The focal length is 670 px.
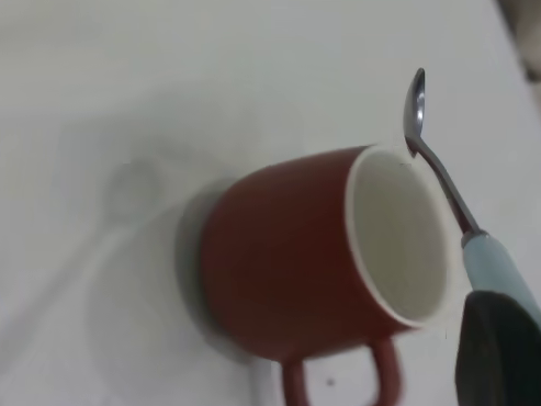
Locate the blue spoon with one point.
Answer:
[489, 267]

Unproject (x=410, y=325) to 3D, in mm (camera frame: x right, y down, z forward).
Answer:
(54, 47, 261)

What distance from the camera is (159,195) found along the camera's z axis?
300 mm

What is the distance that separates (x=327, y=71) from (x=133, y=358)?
0.234 meters

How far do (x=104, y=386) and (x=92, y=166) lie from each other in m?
0.087

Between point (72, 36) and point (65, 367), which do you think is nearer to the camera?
point (65, 367)

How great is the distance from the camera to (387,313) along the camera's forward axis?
25.3cm

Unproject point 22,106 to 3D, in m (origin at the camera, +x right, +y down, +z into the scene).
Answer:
(-0.095, -0.037, 0.260)

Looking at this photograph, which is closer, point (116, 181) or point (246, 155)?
point (116, 181)

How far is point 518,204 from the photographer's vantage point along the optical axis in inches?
24.85

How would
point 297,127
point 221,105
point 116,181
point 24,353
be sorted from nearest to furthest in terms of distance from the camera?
point 24,353 < point 116,181 < point 221,105 < point 297,127

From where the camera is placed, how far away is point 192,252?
0.307m

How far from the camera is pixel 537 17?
0.853 meters

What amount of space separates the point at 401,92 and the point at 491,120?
6.61 inches

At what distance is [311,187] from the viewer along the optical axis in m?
0.264

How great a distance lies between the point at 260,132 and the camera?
0.364 meters

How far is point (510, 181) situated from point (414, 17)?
0.615 feet

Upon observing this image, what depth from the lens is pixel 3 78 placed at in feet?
0.840
